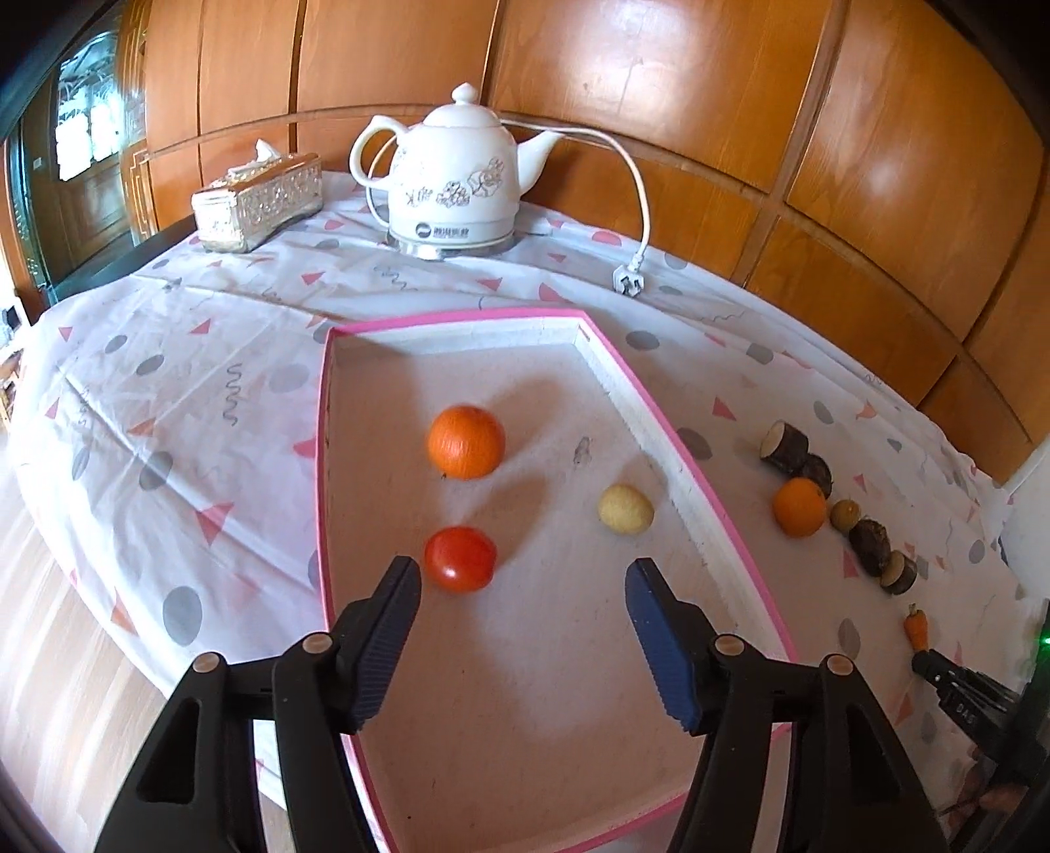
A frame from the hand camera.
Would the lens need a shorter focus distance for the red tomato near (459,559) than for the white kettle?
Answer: yes
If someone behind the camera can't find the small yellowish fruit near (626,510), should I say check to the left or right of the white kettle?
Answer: right
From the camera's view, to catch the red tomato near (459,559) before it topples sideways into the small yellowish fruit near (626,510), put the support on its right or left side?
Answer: right
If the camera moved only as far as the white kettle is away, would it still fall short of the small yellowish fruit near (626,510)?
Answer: no
